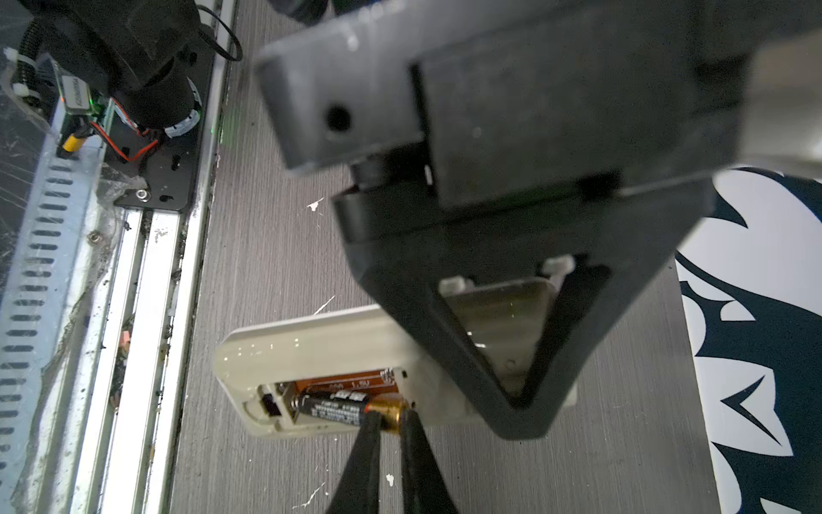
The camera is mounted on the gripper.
quick depth q: does the remote control @ (311,347) need to go farther from the cam or closer to the cam to get to the metal rail @ (146,311)? Return JSON. Answer: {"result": "farther"}
Determine whether the gripper, moving straight ahead, would miss the remote control @ (311,347) by more than 2 cm. Is it so? Return JSON. Answer: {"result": true}
Which way, left or right, should the remote control @ (311,347) be dragged across the image to reach the metal rail @ (146,311)? Return JSON. Answer: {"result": "left"}
